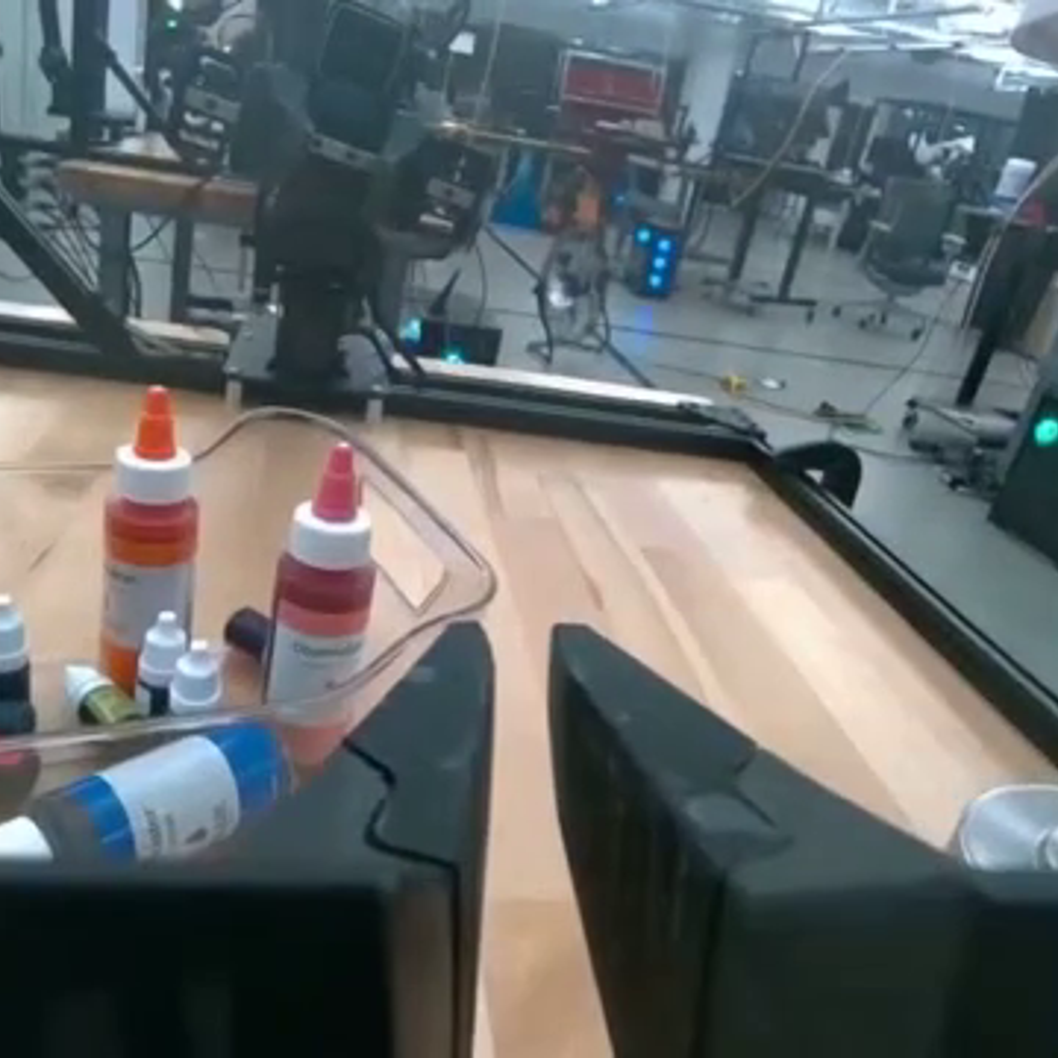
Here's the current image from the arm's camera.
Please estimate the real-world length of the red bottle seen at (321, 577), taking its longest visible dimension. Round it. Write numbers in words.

Twelve centimetres

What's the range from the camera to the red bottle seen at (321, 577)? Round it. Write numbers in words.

Thirty-three centimetres

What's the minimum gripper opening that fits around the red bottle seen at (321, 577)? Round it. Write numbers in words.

Three centimetres

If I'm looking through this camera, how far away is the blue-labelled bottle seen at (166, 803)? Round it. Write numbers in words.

Twenty-eight centimetres

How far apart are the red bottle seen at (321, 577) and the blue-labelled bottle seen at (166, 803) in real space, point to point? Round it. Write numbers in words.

Nine centimetres

